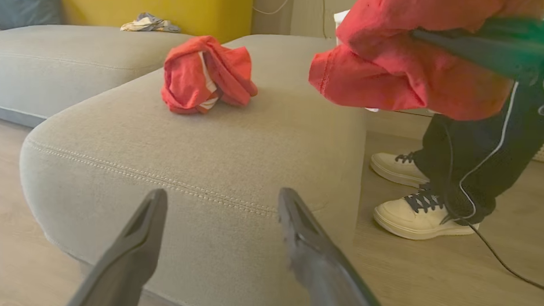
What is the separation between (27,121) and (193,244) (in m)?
1.117

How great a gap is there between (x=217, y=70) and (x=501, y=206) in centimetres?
100.3

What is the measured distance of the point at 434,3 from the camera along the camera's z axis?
0.615 feet

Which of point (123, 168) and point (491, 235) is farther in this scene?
point (491, 235)

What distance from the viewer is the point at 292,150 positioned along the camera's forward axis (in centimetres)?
40.5

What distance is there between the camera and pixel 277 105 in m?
0.511

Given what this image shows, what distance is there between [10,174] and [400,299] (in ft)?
3.939

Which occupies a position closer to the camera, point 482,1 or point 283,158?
point 482,1

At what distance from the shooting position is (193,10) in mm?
1216

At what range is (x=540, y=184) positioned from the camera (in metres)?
1.099

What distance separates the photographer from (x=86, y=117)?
443 millimetres

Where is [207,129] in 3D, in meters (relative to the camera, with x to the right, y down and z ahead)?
(-0.098, -0.035, 0.420)

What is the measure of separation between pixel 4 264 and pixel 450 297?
3.331 ft

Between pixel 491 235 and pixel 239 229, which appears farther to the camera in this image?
pixel 491 235

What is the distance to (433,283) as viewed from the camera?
2.250 feet

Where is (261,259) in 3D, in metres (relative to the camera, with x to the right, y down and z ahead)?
(-0.013, 0.127, 0.338)

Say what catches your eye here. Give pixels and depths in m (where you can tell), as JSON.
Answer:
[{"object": "seat", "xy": [209, 154], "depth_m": 0.380}, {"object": "cable", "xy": [530, 281]}]

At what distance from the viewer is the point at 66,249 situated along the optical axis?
48.4cm
